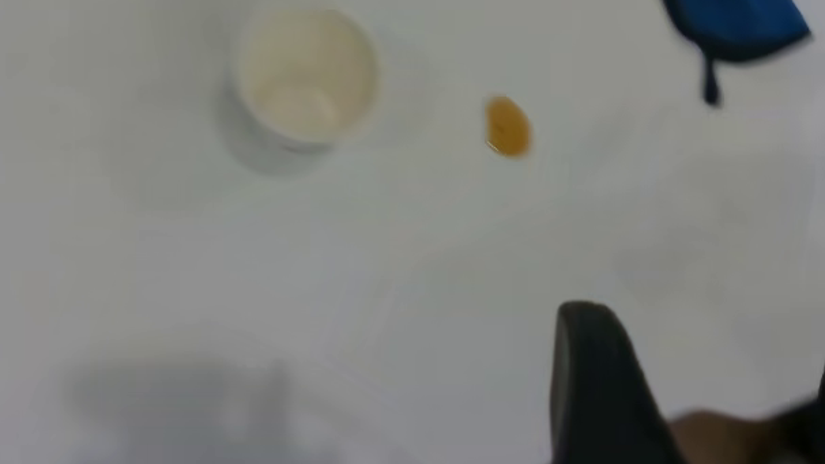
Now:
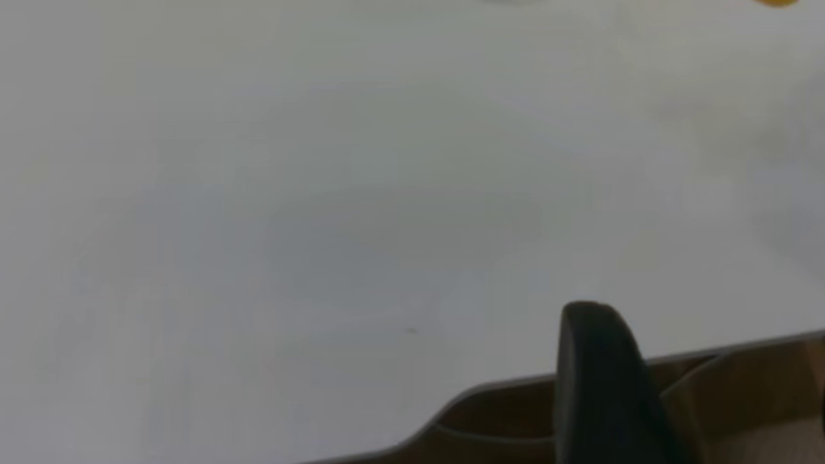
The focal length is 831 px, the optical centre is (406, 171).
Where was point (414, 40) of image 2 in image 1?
[190, 225]
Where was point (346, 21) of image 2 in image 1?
[117, 210]
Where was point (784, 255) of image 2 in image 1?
[520, 399]
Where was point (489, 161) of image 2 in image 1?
[275, 348]
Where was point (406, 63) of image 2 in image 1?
[185, 252]
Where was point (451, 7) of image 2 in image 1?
[223, 184]
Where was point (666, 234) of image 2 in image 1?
[430, 396]
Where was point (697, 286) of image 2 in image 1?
[455, 440]
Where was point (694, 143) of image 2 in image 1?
[450, 304]
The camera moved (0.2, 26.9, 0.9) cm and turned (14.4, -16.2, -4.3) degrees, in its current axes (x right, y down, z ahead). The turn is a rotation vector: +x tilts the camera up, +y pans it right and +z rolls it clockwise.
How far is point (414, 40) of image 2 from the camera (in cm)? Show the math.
Match in image 1: (190, 225)
Lens distortion: small
Without the rotation = (190, 225) rotated by (-14.4, 16.2, 4.3) degrees = (415, 430)
Parallax in y = 430 - 40 = 390 px
Pixels from centre = 430 - 171 = 259 px
Depth = (focal length * move down - pixels from centre * move ahead) / parallax = (831 * 26.9 - 259 * 0.9) / 390 = (22353.9 - 233.1) / 390 = 22120.8 / 390 = 56.7 cm
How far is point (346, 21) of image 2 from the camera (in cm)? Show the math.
Match in image 1: (117, 210)
Lens distortion: small
Without the rotation = (117, 210) rotated by (-14.4, 16.2, 4.3) degrees = (347, 406)
Parallax in y = 406 - 21 = 385 px
Pixels from centre = 406 - 171 = 235 px
Depth = (focal length * move down - pixels from centre * move ahead) / parallax = (831 * 26.9 - 235 * 0.9) / 385 = (22353.9 - 211.5) / 385 = 22142.4 / 385 = 57.5 cm
